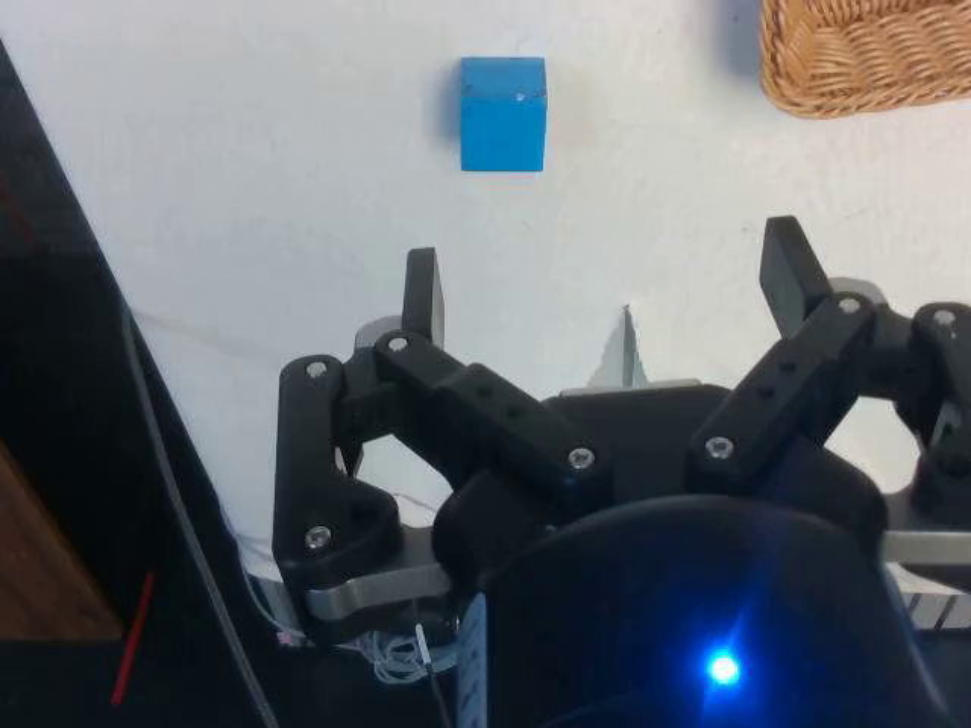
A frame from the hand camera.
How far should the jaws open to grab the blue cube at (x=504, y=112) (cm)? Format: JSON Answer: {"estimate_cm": 4.9}
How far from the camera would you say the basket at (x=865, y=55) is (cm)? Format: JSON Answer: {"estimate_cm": 51.7}
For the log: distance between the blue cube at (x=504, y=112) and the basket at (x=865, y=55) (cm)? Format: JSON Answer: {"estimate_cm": 20.3}
